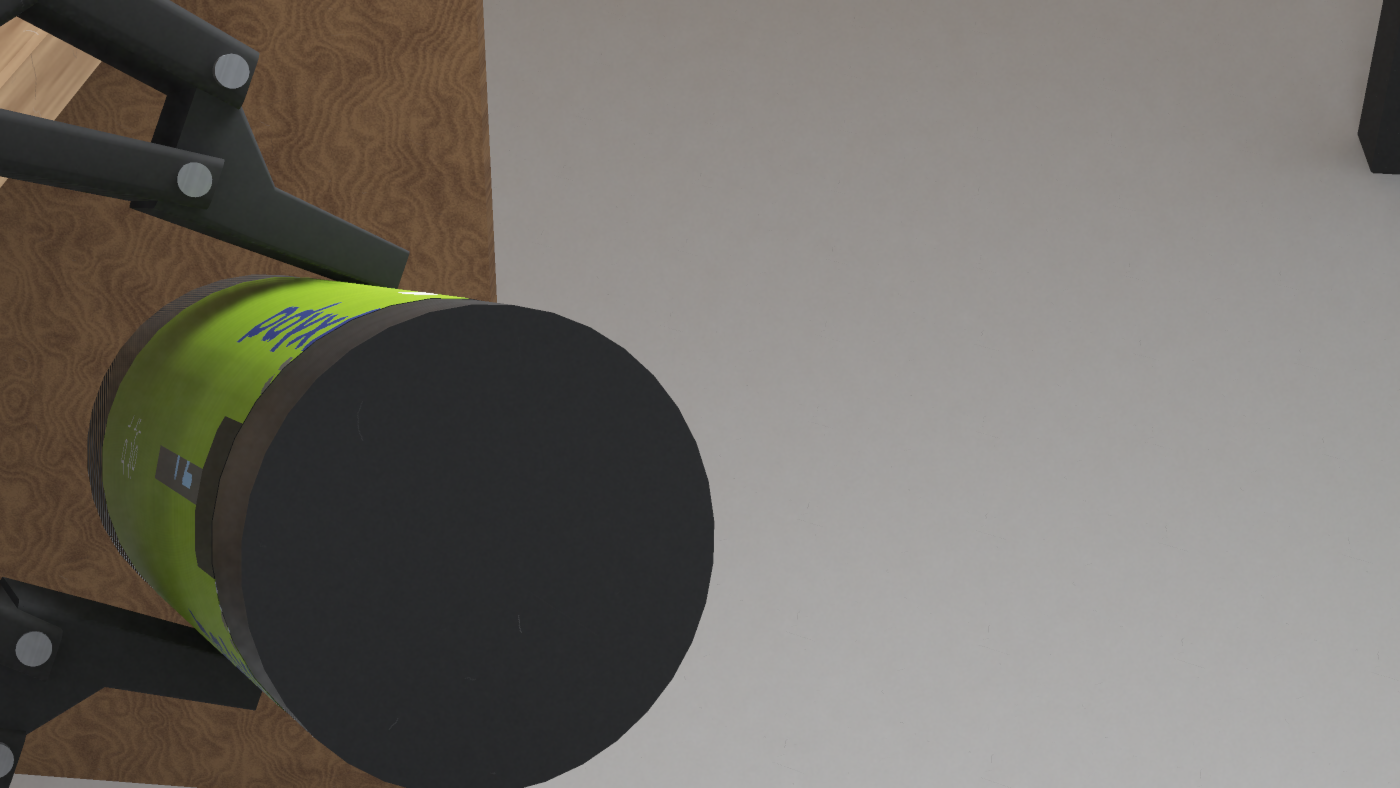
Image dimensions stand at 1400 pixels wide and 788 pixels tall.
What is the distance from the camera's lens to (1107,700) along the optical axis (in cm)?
174.3

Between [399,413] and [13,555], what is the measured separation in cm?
139.3

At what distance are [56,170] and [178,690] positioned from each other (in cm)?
7.0

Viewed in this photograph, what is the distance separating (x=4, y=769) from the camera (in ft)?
0.911

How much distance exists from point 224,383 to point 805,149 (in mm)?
2340

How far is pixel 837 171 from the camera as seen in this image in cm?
252.3

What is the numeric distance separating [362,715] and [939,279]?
2108 mm

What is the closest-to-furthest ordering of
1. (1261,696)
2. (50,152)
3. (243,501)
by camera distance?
(243,501) → (50,152) → (1261,696)

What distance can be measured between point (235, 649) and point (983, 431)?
185.5 cm

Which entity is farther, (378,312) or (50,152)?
(50,152)

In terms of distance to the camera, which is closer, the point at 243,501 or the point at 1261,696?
the point at 243,501

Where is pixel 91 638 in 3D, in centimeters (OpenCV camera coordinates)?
(-8.0, 3.2, 28.4)

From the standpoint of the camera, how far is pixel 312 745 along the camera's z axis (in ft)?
5.289

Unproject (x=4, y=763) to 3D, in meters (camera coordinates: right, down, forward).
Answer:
(-0.089, 0.047, 0.278)

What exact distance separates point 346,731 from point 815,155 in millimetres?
2355

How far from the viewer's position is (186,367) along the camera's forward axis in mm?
278

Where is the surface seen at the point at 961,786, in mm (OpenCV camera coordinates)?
(200, 300, 1657)

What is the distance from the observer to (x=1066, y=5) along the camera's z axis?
9.665 ft

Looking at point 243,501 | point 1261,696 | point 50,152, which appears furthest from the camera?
point 1261,696

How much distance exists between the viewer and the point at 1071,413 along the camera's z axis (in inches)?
82.51

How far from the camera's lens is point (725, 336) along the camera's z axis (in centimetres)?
221.0

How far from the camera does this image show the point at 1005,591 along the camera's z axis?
6.104 ft
